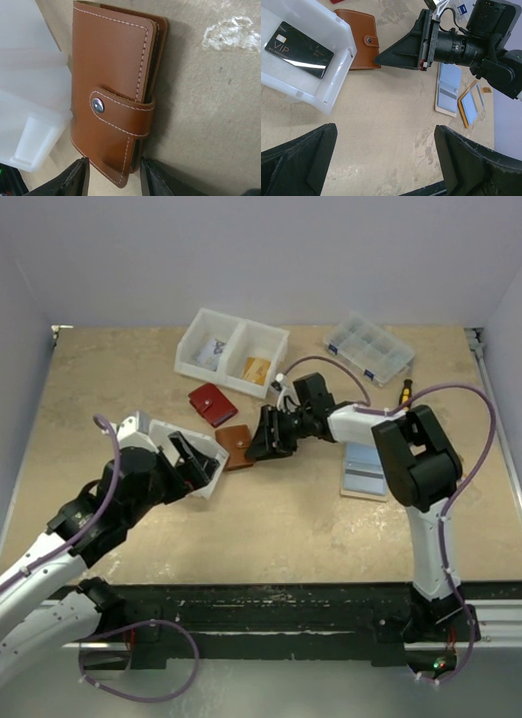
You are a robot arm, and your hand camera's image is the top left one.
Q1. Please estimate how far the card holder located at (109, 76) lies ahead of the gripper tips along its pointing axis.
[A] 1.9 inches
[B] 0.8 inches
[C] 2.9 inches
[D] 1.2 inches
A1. B

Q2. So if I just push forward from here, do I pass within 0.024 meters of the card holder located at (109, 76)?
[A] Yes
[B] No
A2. B

